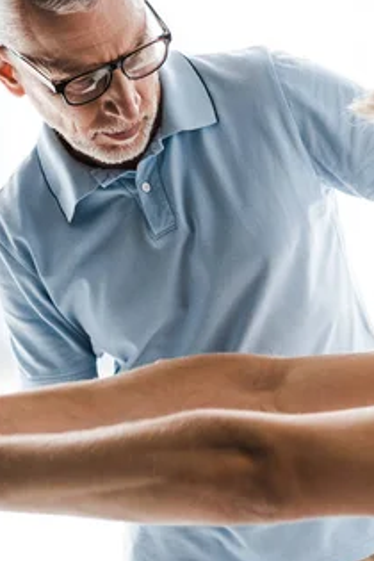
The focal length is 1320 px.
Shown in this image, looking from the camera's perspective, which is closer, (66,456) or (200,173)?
(66,456)

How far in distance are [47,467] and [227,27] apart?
161 cm

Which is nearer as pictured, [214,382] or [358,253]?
[214,382]

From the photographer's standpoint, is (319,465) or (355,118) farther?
(355,118)

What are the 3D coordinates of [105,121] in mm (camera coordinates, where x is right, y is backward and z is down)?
(-112, -1834, -219)

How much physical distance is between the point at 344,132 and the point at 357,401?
45 centimetres

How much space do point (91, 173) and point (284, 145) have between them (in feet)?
0.93

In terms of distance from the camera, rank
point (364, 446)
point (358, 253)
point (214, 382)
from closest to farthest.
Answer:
1. point (364, 446)
2. point (214, 382)
3. point (358, 253)

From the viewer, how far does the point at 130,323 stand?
194 cm

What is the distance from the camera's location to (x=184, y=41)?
2.67 m

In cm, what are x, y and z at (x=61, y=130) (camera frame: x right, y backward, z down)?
(-18, -191, -21)

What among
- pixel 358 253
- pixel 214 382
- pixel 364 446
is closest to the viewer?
pixel 364 446

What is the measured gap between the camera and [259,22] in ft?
8.77

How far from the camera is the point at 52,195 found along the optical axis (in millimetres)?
1969

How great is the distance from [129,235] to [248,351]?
242mm

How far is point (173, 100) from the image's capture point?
189 centimetres

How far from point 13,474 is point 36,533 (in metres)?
1.64

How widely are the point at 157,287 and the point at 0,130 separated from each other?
0.94 metres

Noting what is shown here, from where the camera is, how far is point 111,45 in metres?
1.78

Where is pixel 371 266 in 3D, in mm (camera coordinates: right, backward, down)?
(359, -2568, -28)

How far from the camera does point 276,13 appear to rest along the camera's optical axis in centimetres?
267

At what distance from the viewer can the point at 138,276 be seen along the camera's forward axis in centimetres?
192

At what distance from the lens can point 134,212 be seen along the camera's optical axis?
1.92 metres
